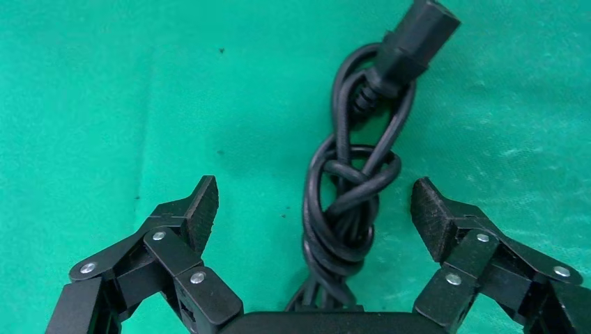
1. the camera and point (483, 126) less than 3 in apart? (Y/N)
N
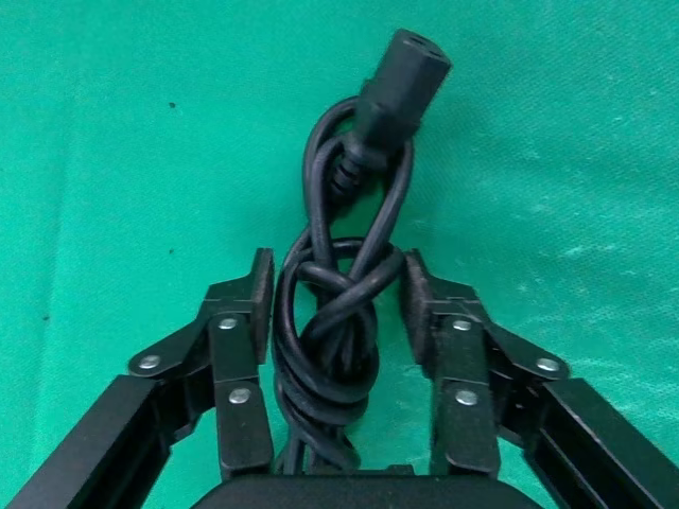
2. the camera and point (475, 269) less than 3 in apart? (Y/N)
N
